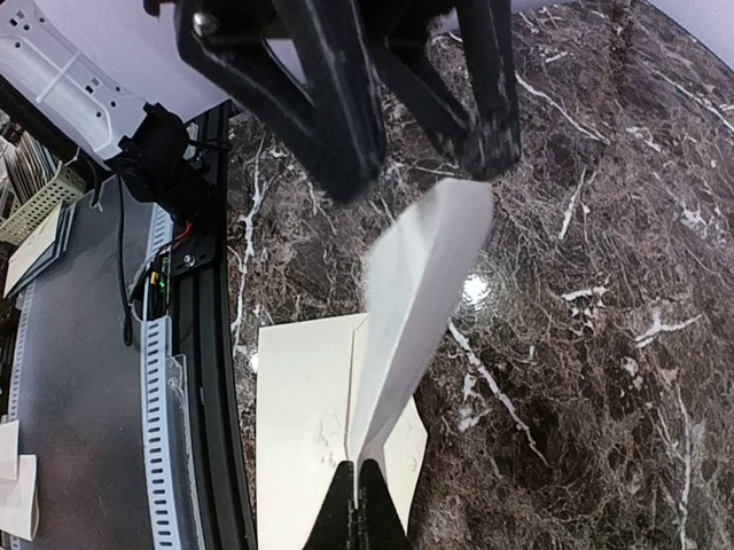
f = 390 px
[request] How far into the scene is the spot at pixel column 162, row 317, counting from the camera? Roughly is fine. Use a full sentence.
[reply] The camera is separated from the spot at pixel column 162, row 317 by 41 cm.
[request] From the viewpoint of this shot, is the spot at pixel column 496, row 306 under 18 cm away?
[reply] No.
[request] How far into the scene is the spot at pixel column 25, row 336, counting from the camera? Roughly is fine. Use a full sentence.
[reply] Relative to the camera, the spot at pixel column 25, row 336 sits at a depth of 51 cm.
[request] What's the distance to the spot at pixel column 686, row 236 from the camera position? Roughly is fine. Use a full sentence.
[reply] From the viewpoint of this photo, the spot at pixel column 686, row 236 is 27 cm away.
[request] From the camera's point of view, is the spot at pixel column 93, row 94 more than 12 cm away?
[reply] Yes.
